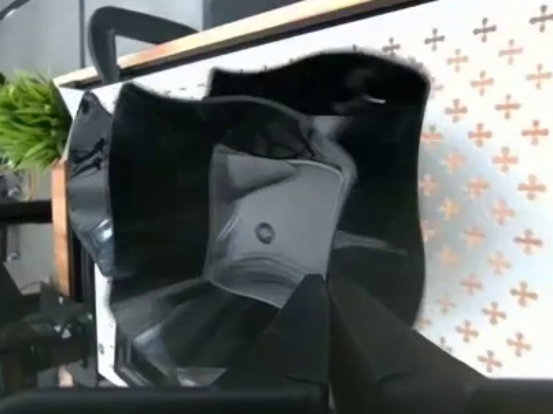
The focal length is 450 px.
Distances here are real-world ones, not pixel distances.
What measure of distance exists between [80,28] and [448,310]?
283.5cm

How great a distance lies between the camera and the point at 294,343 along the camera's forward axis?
2.68 inches

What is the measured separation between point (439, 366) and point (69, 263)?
2.335ft

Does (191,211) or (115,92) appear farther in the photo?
(115,92)

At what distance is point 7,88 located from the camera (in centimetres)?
49.3

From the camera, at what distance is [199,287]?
0.489ft

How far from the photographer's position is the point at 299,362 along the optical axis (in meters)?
0.06

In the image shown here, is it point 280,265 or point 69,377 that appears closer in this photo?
point 280,265

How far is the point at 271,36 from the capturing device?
1.243ft

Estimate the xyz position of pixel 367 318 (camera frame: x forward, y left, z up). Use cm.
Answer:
(7.9, -1.6, -2.0)

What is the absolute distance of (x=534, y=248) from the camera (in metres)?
0.13

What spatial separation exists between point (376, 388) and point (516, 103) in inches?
4.12

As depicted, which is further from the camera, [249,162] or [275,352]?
[249,162]

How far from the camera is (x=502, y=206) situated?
13.5cm

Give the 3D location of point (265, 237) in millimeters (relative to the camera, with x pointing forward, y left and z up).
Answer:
(144, 4, -10)

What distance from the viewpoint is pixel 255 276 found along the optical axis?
143 mm

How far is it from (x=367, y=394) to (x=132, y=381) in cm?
25.8
